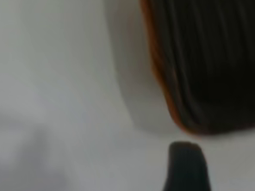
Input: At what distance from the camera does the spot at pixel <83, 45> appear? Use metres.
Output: 0.57 meters
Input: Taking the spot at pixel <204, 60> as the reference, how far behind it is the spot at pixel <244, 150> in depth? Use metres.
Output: 0.10 meters
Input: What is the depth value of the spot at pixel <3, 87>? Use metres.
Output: 0.55 meters
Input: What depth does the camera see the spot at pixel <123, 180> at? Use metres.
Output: 0.57 meters
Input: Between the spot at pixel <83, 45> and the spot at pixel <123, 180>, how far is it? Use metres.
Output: 0.15 meters
